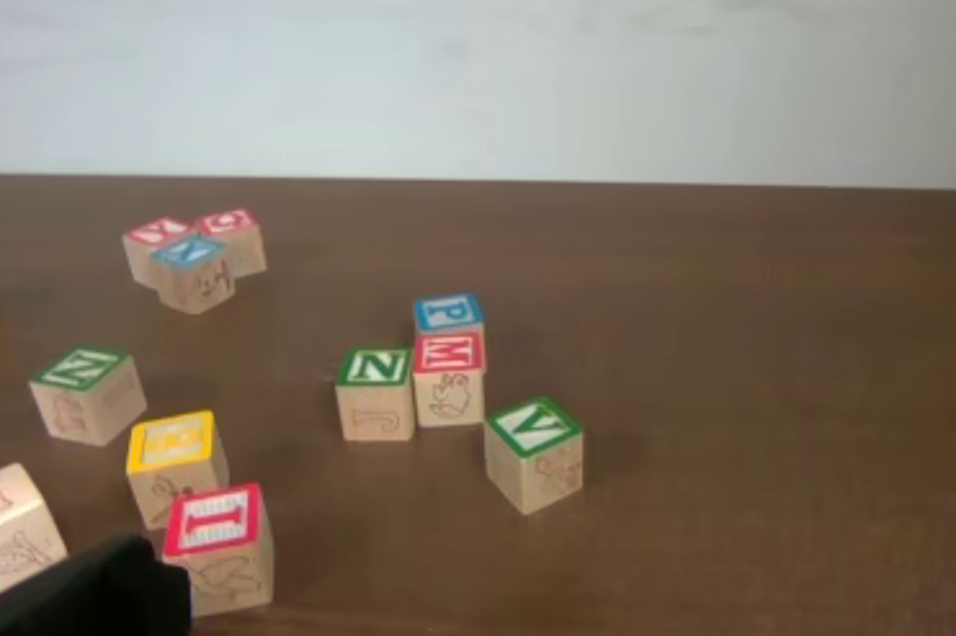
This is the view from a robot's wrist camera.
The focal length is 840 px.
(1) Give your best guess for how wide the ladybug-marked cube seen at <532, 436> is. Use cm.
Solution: Roughly 4.4 centimetres
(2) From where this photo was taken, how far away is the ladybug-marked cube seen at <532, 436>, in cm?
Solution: Roughly 33.0 centimetres
